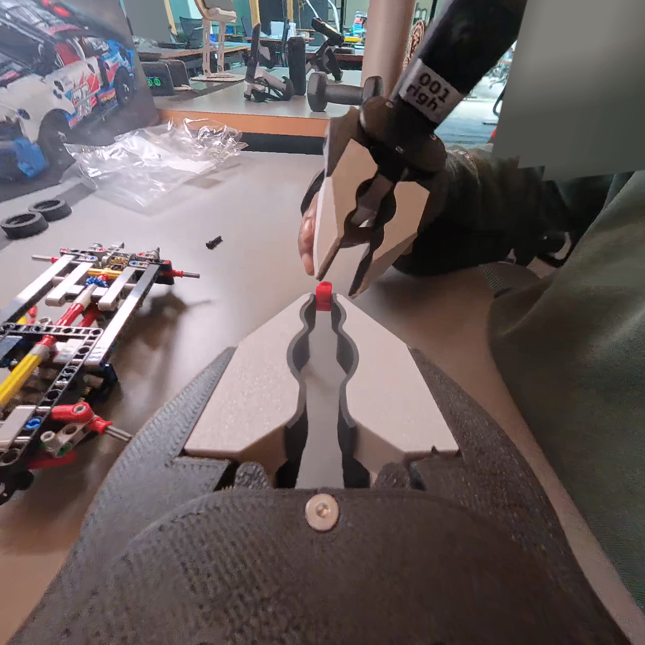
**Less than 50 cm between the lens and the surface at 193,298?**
Yes

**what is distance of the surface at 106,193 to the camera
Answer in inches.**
17.6

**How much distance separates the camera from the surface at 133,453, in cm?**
6.3

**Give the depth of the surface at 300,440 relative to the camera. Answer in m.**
0.077

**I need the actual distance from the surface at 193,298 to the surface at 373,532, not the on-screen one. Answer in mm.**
276

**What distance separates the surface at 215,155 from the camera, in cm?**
49.6

